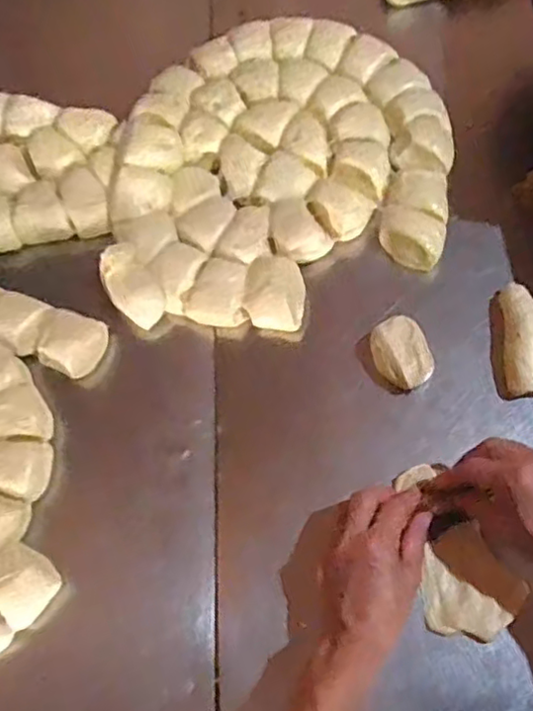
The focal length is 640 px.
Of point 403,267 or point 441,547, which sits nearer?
point 441,547

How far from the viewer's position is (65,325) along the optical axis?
61.9 centimetres

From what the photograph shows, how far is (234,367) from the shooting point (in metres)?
0.607

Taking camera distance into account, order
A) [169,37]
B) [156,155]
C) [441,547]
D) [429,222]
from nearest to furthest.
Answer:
1. [441,547]
2. [429,222]
3. [156,155]
4. [169,37]

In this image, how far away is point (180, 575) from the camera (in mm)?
525

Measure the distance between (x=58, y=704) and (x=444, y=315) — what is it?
0.469 metres

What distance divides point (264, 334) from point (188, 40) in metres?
0.394

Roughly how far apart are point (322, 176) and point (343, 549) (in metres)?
0.375

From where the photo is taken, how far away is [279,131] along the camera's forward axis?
678 mm

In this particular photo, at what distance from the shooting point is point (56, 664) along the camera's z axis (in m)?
0.508

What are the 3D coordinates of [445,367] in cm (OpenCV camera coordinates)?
(16.5, 1.6, 57.0)

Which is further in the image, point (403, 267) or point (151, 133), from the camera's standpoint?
point (151, 133)

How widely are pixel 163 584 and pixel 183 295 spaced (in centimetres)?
26.2

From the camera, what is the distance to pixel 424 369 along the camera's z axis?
546mm

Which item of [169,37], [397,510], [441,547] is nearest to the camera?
[397,510]

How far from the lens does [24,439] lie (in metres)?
0.580

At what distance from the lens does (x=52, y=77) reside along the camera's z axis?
846 millimetres

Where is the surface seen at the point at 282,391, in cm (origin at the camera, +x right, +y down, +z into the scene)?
(1.8, 4.0, 59.3)

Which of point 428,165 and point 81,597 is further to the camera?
point 428,165

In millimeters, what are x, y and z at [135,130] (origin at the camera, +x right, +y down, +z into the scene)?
(-116, -202, 692)

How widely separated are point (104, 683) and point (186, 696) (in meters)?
0.068

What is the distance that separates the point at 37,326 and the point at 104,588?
0.241m

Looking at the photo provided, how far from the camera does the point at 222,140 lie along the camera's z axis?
27.33 inches
